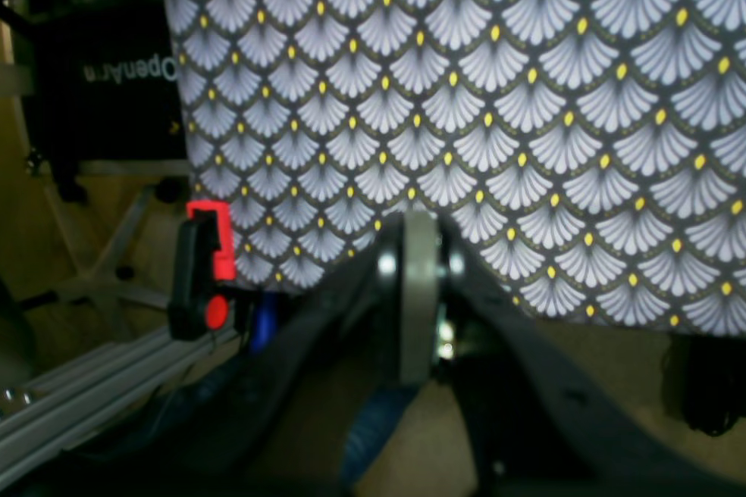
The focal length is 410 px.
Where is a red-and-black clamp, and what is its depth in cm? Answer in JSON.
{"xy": [199, 307], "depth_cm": 26.6}
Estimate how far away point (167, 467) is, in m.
0.051
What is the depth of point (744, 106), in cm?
17.5
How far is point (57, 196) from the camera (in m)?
1.292
